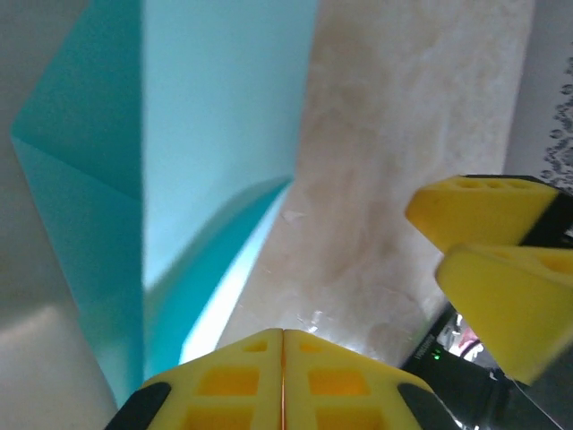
Prompt: please estimate depth for the point at (67,417)
Response: 10.9 cm

Prompt: Depth reading at the point at (14,356)?
Response: 9.4 cm

Prompt: The point at (515,140) — depth?
Response: 49.6 cm

Prompt: What's the camera-distance offset of the point at (525,26) beyond the point at (359,246)?
Response: 17.5 cm

Prompt: Does the point at (259,357) fall at a range of less than 14 cm from the camera? Write 1 for yes and 0 for no.
Response: 1

Prompt: What is the depth value of the point at (66,261)?
Response: 9.6 cm

